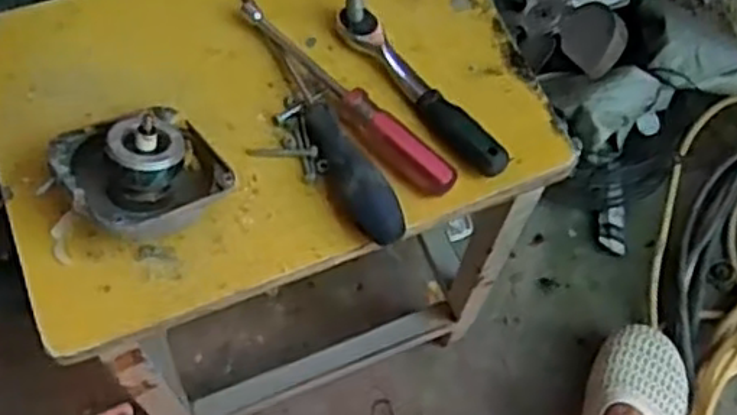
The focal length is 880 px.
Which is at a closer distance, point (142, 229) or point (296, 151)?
point (142, 229)

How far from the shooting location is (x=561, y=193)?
1016mm

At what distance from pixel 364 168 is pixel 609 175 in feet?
1.891

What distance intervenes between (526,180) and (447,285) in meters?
0.307

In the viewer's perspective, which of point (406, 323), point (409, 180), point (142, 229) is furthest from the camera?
point (406, 323)

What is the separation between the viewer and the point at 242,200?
529mm

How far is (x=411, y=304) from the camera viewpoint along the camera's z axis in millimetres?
937

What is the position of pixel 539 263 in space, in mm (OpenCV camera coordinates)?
(192, 62, 983)

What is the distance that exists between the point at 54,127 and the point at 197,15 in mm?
118

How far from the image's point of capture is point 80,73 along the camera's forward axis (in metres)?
0.559

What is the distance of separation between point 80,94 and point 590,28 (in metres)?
0.598

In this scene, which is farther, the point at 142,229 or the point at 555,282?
the point at 555,282

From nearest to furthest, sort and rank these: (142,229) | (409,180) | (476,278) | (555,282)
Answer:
(142,229) < (409,180) < (476,278) < (555,282)

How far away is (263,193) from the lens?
53.2 centimetres

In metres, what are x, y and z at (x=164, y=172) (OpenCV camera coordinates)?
(-0.112, -0.019, 0.487)

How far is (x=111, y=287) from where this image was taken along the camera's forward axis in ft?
1.662

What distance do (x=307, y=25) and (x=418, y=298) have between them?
0.424m

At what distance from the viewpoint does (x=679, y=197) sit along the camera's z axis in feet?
3.216

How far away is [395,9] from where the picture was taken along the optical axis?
58.8cm

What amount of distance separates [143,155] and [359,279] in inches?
19.88

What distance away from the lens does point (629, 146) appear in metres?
1.022

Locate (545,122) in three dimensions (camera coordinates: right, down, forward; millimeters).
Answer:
(114, -55, 560)

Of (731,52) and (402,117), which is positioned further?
(731,52)
